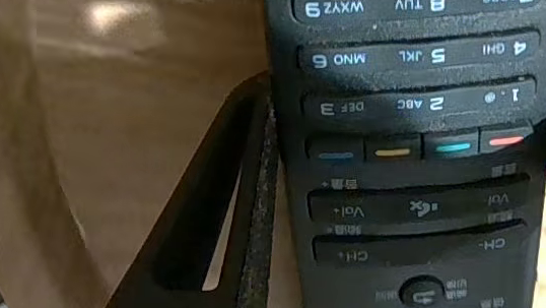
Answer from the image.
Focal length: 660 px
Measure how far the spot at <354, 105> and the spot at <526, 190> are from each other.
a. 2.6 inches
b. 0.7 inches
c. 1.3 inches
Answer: c
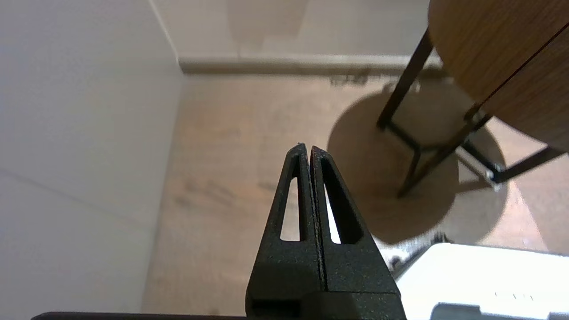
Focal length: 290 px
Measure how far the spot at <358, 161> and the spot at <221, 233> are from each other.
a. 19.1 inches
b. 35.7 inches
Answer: a
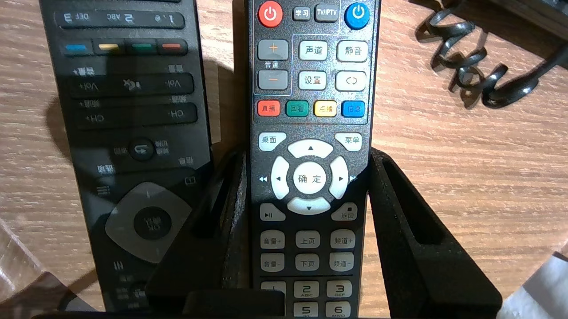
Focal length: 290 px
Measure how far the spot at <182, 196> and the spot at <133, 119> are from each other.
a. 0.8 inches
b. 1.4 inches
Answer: b
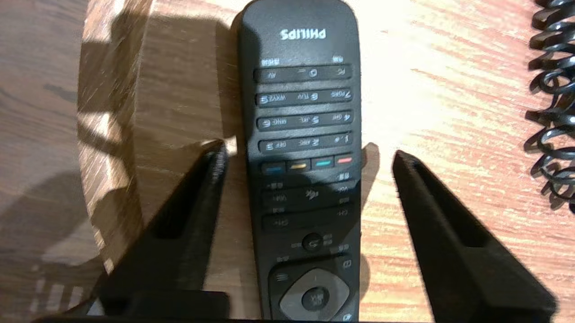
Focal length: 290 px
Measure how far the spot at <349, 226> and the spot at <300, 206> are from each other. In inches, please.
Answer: 0.7 inches
